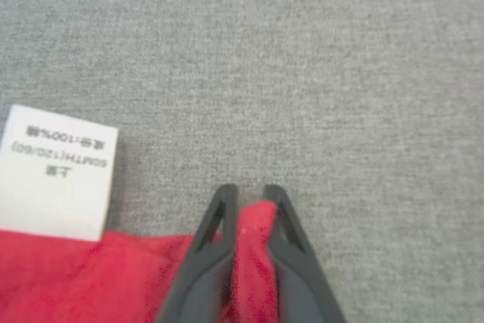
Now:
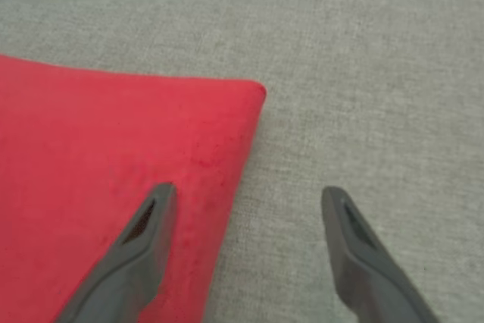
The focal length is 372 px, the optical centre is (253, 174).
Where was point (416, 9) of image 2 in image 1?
[130, 135]
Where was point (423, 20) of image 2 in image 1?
[139, 157]
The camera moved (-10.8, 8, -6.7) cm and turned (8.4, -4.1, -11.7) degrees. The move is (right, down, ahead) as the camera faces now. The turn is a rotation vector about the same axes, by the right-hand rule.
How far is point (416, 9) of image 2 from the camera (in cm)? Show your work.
In image 1: (130, 135)
Lens distortion: small
With the camera's turn undone = (130, 135) rotated by (-8.4, 4.1, 11.7) degrees = (164, 169)
Shift in x = 164 - 416 = -252 px
Pixels from centre = 164 - 253 = -89 px
Depth = (focal length * move right - pixels from centre * move ahead) / shift = (372 * (-10.8) - (-89) * (-6.7)) / (-252) = (-4017.6 - 596.3) / (-252) = -4613.9 / (-252) = 18.3 cm
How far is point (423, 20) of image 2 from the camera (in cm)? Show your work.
In image 1: (139, 157)
Lens distortion: small
With the camera's turn undone = (139, 157) rotated by (-8.4, 4.1, 11.7) degrees = (168, 191)
Shift in x = 168 - 423 = -255 px
Pixels from centre = 168 - 253 = -85 px
Depth = (focal length * move right - pixels from centre * move ahead) / shift = (372 * (-10.8) - (-85) * (-6.7)) / (-255) = (-4017.6 - 569.5) / (-255) = -4587.1 / (-255) = 18.0 cm
